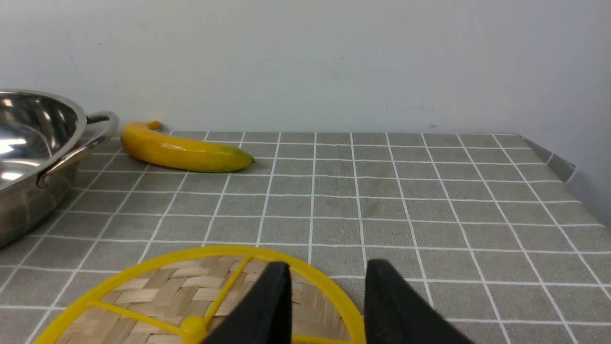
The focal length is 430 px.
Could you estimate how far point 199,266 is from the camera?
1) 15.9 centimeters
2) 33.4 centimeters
2)
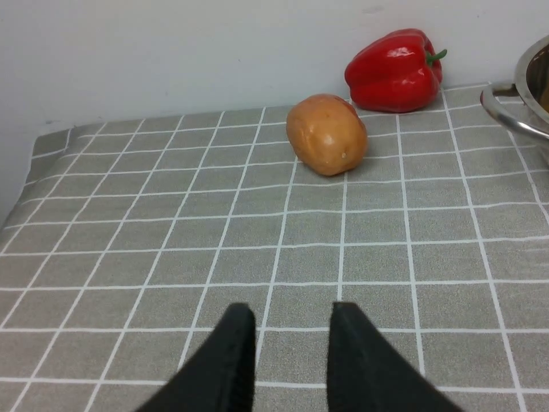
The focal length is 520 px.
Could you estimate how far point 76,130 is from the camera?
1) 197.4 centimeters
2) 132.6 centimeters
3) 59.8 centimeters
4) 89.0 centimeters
3)
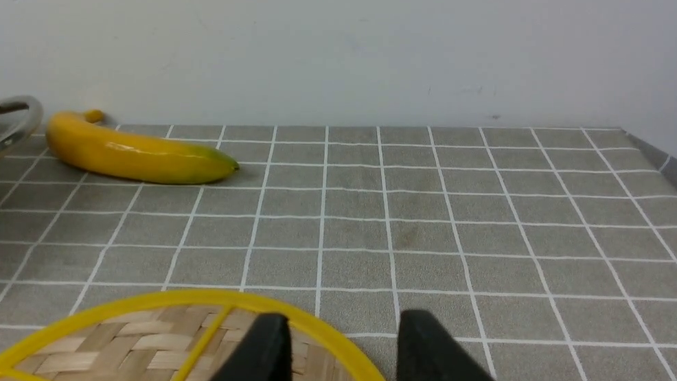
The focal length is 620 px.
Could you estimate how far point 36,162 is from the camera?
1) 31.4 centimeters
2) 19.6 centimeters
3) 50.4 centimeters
3)
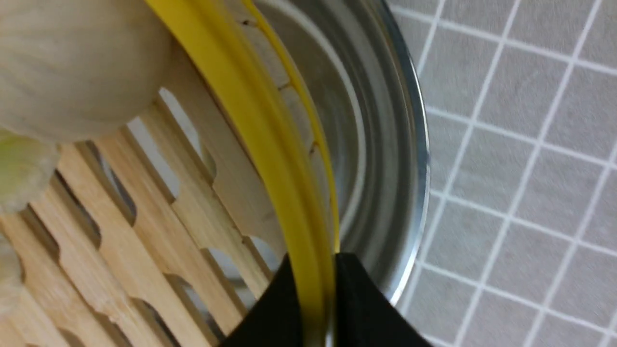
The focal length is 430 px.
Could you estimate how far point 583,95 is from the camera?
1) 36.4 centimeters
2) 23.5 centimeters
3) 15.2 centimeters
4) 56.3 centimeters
2)
